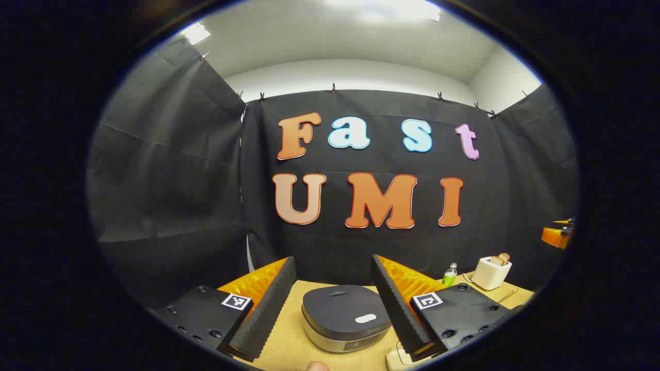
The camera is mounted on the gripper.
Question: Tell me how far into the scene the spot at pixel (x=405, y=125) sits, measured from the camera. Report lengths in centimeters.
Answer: 69.7 centimeters

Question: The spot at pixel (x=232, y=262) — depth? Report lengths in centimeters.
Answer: 75.5 centimeters

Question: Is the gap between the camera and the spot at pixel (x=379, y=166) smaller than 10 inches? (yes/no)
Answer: no

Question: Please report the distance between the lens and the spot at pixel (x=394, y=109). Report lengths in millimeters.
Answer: 722 millimeters

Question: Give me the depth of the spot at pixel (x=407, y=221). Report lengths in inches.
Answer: 25.8 inches

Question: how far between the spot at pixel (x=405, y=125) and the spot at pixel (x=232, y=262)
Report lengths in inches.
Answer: 49.9 inches

